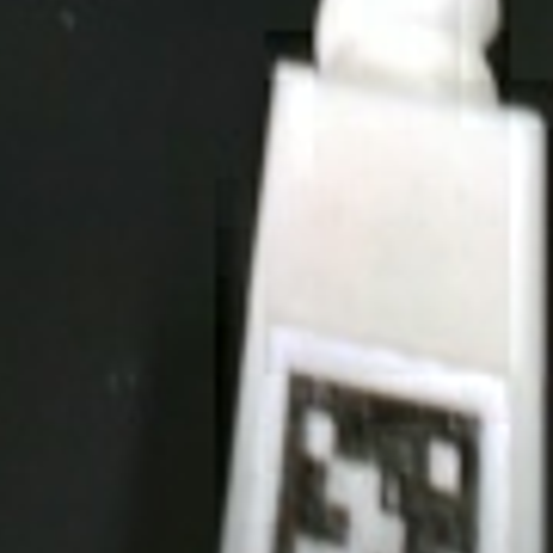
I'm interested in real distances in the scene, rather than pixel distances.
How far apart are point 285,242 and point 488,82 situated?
33 mm

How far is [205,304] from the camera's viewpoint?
0.134 metres

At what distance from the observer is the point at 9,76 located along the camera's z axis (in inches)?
5.74

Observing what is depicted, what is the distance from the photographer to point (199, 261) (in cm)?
13.6

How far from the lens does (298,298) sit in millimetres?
100

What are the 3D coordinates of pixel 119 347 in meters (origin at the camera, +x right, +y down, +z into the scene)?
(-0.021, 0.005, 0.132)

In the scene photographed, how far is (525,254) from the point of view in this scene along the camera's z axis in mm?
101

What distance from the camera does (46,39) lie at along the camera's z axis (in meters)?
0.148

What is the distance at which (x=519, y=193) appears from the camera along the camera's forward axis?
0.338 ft

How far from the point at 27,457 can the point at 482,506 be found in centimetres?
6.3

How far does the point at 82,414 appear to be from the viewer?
5.10 inches

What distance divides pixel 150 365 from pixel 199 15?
3.4 cm

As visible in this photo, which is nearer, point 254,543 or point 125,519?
point 254,543

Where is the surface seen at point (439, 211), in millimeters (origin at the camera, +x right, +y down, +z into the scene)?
(17, -4, 103)

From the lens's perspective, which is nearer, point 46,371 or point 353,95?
point 353,95

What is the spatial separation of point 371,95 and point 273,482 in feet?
0.093

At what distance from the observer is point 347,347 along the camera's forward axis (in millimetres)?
98

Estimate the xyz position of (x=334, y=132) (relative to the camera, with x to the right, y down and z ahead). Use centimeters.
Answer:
(0.6, -0.9, 10.6)

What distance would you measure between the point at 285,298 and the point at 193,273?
37 mm

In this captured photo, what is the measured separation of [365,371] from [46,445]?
0.050m
